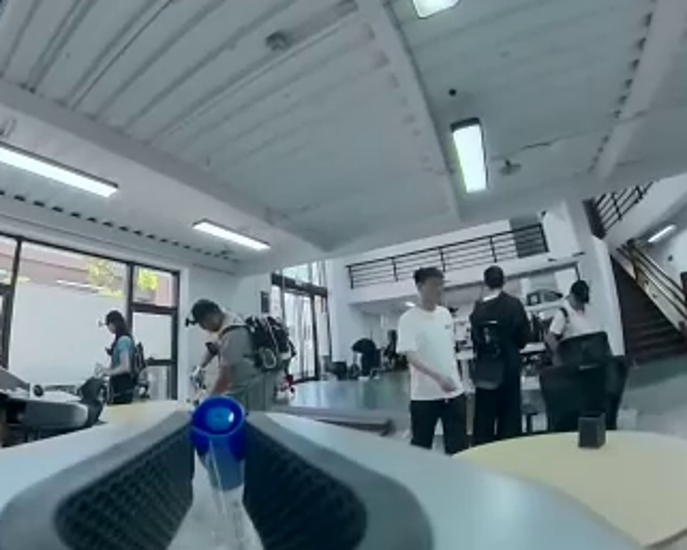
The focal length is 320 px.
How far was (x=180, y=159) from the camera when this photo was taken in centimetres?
242.4

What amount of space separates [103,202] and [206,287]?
2.46m

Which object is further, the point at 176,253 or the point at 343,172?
the point at 176,253

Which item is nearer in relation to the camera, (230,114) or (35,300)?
(230,114)

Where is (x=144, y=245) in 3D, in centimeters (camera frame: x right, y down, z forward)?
(-275.2, -40.7, 393.5)

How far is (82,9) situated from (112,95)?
66.3 cm

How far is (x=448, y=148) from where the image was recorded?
2992 millimetres

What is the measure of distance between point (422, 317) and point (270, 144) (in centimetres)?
178.1

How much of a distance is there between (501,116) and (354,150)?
129.0 centimetres

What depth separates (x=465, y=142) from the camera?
227.7 cm

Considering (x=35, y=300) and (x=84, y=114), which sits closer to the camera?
(x=84, y=114)

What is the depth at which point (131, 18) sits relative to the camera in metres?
1.12

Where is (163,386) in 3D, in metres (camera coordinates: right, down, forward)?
(-2.597, 1.775, 4.270)

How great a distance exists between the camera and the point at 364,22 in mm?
1568

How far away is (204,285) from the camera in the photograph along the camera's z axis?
4.97 meters

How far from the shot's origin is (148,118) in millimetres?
1854

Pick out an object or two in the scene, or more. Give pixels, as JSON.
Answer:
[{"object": "marker", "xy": [217, 439]}]

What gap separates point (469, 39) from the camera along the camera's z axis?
180.2cm
